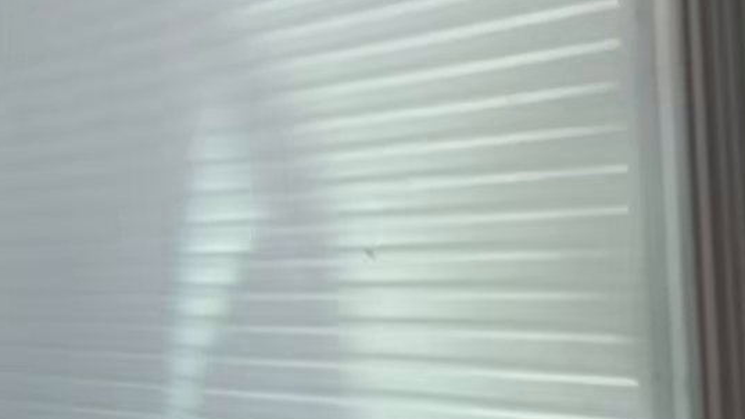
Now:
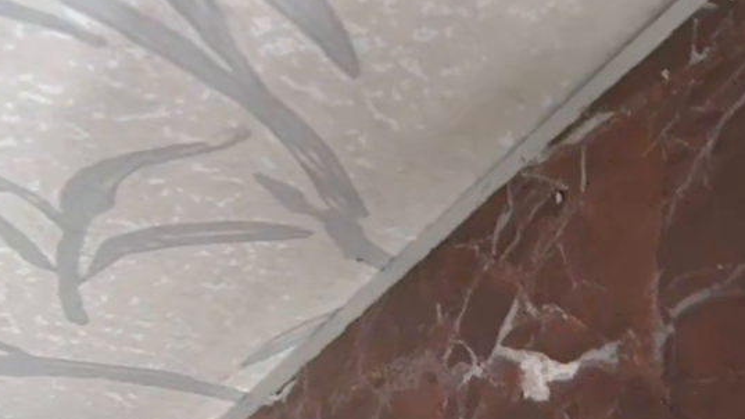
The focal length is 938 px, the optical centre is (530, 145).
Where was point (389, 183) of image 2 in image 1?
out of view
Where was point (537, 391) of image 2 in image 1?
out of view
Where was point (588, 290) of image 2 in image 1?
out of view
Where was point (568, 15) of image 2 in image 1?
out of view
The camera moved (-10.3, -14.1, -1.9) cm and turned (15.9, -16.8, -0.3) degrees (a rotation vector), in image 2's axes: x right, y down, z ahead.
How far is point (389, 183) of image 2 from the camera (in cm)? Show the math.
Same point in image 1: out of view, so can't triangulate
Depth ≈ 54.2 cm
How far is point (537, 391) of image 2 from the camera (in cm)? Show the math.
Same point in image 1: out of view, so can't triangulate
Depth ≈ 43.8 cm
